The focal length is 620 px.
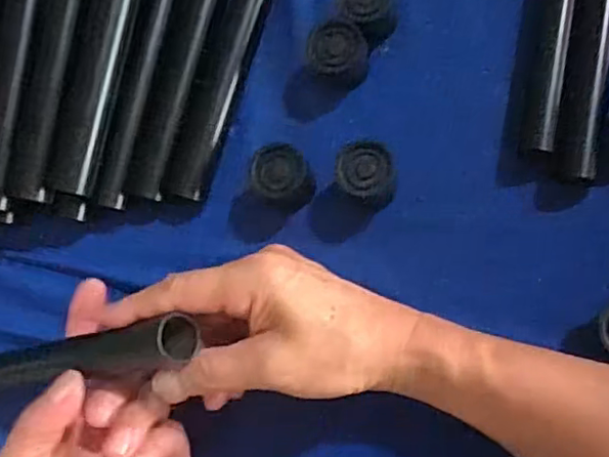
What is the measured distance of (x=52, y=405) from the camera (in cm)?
33.4

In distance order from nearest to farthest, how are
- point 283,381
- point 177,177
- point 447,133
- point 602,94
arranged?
1. point 283,381
2. point 602,94
3. point 447,133
4. point 177,177

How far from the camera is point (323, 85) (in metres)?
0.417

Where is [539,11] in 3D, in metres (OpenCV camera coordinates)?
(0.144, -0.133, 0.366)

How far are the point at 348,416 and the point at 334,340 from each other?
203mm

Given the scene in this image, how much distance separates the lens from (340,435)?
0.482 m

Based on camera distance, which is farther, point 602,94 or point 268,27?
point 268,27

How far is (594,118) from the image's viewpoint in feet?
1.112

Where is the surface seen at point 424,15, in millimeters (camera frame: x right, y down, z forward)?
(78, -138, 401)

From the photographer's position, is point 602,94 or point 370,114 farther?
point 370,114

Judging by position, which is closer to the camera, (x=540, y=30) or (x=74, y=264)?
(x=540, y=30)

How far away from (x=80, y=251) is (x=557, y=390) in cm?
31.8

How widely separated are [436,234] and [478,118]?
7.6 cm

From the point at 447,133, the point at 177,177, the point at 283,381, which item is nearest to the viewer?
the point at 283,381

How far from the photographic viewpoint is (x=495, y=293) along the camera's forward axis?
35.9 cm

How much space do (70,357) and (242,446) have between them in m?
0.163

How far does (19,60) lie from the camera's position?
0.436 m

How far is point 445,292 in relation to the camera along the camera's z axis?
0.372m

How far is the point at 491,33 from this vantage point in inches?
14.94

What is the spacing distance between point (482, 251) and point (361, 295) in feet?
0.313

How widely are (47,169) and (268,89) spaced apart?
14.5 cm

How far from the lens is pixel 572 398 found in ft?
0.919

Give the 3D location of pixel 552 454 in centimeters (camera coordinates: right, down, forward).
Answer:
(12.3, 11.3, 28.9)
